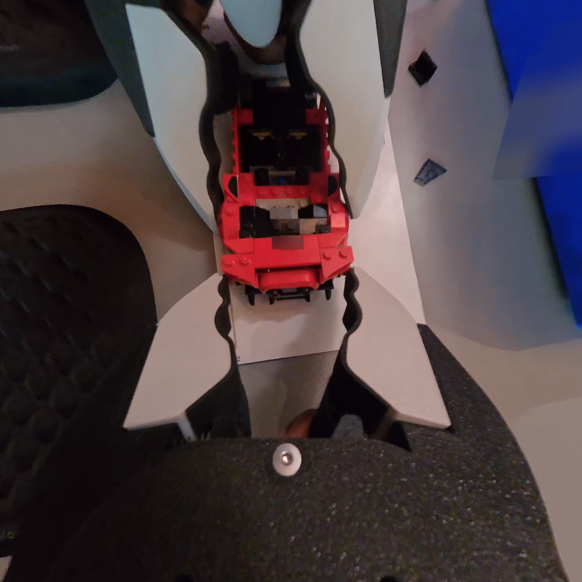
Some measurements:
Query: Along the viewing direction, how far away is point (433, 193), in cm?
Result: 16.9 centimetres
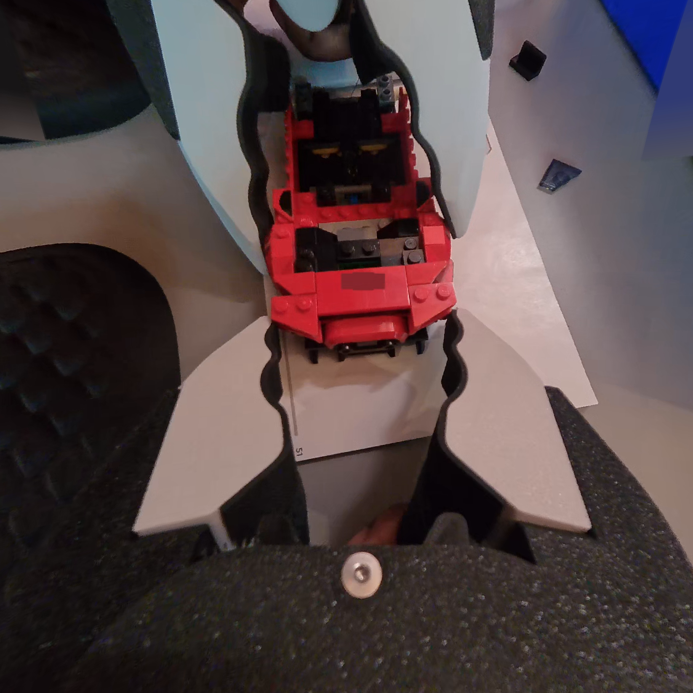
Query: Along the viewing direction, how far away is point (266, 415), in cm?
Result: 8.2 centimetres
